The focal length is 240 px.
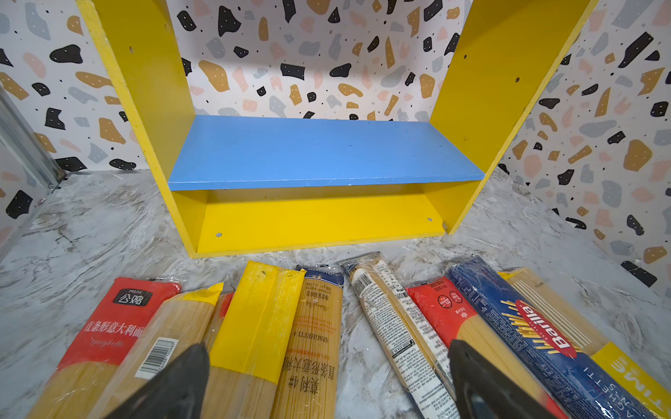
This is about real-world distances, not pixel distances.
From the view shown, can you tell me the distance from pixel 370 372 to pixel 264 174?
0.948 feet

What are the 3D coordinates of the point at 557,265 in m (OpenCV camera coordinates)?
(0.447, 0.107, 0.489)

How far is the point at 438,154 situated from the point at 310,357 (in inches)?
15.08

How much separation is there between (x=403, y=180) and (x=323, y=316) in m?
0.229

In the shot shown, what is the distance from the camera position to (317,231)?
45.8 centimetres

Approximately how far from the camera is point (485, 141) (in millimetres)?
420

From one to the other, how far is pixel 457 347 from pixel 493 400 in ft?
0.065

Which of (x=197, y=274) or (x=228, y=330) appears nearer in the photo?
(x=228, y=330)

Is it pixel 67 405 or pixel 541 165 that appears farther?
pixel 541 165

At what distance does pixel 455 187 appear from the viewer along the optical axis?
0.490 meters

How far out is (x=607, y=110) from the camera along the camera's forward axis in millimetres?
584

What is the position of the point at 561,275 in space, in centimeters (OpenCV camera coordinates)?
(44.2, 12.1, 47.3)

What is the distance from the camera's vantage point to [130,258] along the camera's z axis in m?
0.377

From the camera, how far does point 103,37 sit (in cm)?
20.6

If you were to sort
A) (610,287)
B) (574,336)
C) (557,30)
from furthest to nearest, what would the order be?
(610,287) > (574,336) > (557,30)

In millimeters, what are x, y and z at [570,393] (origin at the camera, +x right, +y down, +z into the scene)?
(292, 213, 293)

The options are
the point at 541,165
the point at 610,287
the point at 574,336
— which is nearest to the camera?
the point at 574,336

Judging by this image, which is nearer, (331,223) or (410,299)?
(410,299)

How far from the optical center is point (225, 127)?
0.422 m

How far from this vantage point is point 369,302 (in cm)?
34.8

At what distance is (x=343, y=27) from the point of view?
0.514 meters

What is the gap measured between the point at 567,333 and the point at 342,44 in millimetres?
623

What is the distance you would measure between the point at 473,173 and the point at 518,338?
24.2 cm
